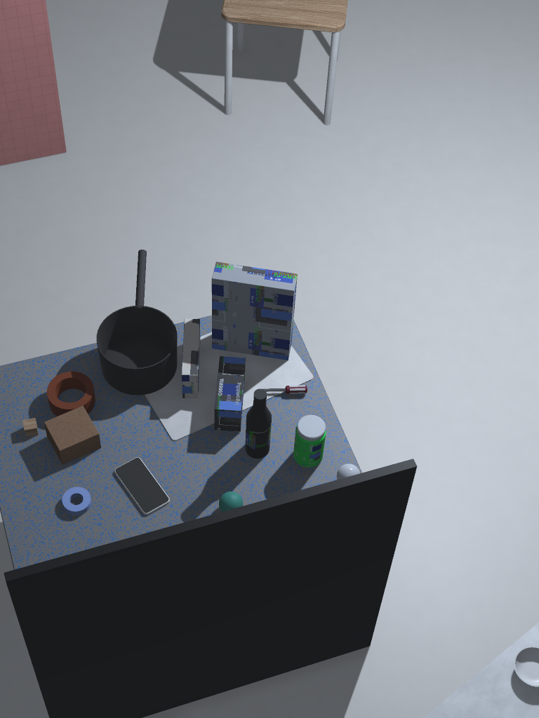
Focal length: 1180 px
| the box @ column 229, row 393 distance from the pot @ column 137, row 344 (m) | 0.3 |
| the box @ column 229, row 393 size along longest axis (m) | 0.2 |
